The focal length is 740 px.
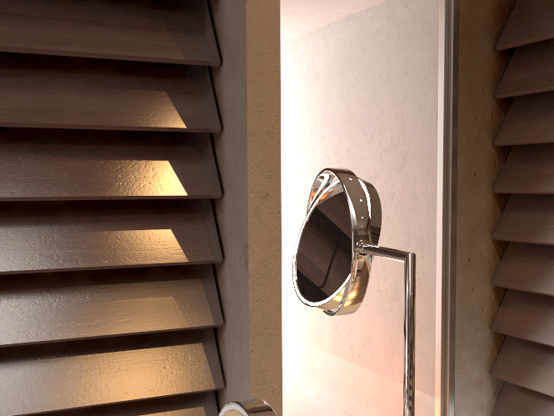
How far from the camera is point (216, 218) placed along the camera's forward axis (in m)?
2.23

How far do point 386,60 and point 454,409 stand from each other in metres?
1.41

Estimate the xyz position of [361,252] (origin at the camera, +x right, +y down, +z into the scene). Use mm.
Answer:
(95, 50, 824)

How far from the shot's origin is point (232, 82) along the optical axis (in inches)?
82.1

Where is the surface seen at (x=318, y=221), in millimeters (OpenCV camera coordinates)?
(54, 18, 959)

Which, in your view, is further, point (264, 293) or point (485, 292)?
point (485, 292)

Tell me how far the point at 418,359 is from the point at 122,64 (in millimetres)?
1618

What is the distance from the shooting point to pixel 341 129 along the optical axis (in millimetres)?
2725

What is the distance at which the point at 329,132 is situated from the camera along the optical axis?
2707mm

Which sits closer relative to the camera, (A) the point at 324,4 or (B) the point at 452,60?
(A) the point at 324,4

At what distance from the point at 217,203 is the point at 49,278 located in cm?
52

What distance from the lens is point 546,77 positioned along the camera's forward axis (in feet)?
9.02

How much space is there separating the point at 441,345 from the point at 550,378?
0.43 m

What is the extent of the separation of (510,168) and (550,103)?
30cm

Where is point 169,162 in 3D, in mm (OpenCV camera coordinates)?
(-309, -131, 2140)

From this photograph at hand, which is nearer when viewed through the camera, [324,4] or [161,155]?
[161,155]

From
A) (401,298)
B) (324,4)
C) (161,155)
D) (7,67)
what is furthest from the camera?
(401,298)

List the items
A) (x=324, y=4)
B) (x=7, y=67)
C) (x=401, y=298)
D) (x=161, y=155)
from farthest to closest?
(x=401, y=298)
(x=324, y=4)
(x=161, y=155)
(x=7, y=67)

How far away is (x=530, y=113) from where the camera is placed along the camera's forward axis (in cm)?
288

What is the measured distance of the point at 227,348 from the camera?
7.12ft

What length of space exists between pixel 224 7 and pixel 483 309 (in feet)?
5.40

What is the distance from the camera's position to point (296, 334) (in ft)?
8.76

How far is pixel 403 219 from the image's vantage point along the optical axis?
112 inches
